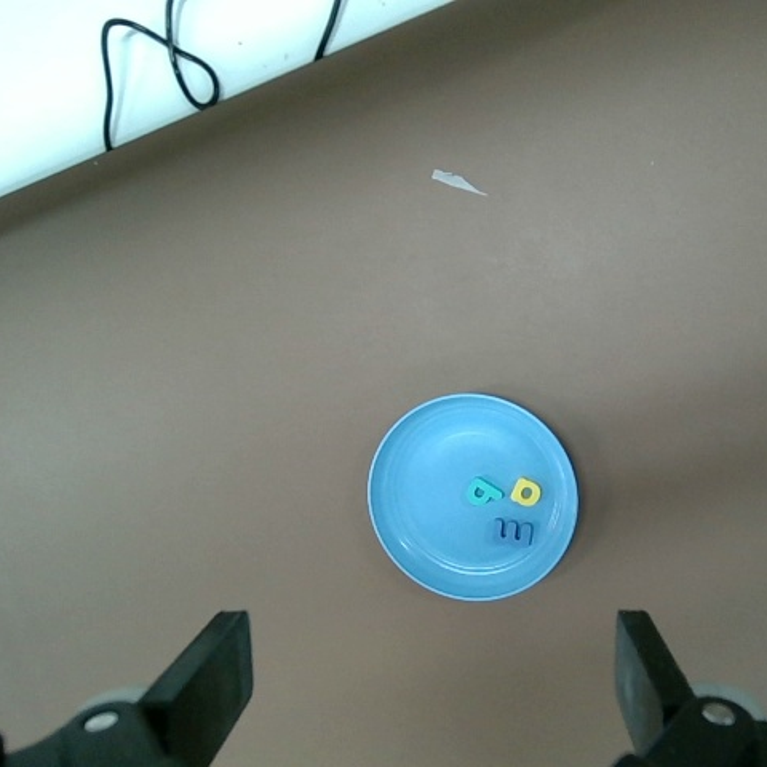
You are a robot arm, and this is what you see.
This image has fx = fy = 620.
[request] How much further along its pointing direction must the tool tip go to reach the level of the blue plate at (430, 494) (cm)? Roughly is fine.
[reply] roughly 43 centimeters
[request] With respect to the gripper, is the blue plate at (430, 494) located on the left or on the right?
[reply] left
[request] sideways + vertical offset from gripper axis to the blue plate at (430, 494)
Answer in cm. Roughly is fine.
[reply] left 3 centimeters, then down 8 centimeters
